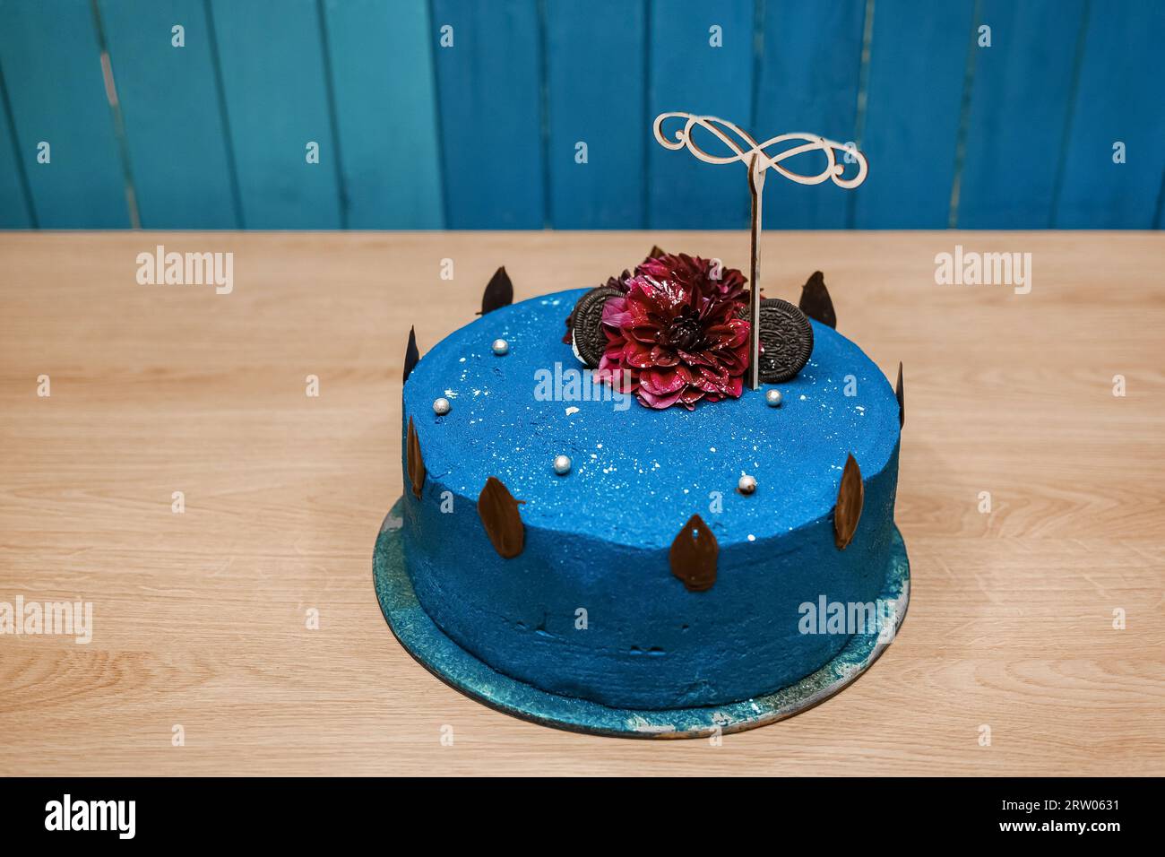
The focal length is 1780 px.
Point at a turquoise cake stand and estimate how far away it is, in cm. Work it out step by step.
Pixel: (601, 714)
Endpoints: (396, 636), (867, 668)
Span in the image = √((867 − 396)² + (668 − 636)²) = 472 px
Actual span ≈ 23.8 cm
Distance = focal length × actual span / span in the image = 1780 × 23.8 / 472 = 89.8 cm
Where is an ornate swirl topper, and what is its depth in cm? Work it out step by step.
Pixel: (757, 181)
Endpoints: (732, 123), (760, 384)
Span in the image = √((760 − 732)² + (384 − 123)²) = 262 px
Actual span ≈ 13.3 cm
Distance = focal length × actual span / span in the image = 1780 × 13.3 / 262 = 90.4 cm
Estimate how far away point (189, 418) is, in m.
1.137
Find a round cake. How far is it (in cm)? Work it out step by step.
Pixel: (640, 515)
Endpoints: (406, 487), (892, 546)
Span in the image = √((892 − 406)² + (546 − 487)²) = 490 px
Actual span ≈ 24.3 cm
Distance = focal length × actual span / span in the image = 1780 × 24.3 / 490 = 88.3 cm
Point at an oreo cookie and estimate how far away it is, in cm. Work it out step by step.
Pixel: (783, 340)
Endpoints: (779, 298), (784, 380)
Span in the image = √((784 − 779)² + (380 − 298)²) = 82 px
Actual span ≈ 4.4 cm
Distance = focal length × actual span / span in the image = 1780 × 4.4 / 82 = 95.5 cm
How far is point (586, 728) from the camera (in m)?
0.877
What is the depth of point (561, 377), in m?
0.947
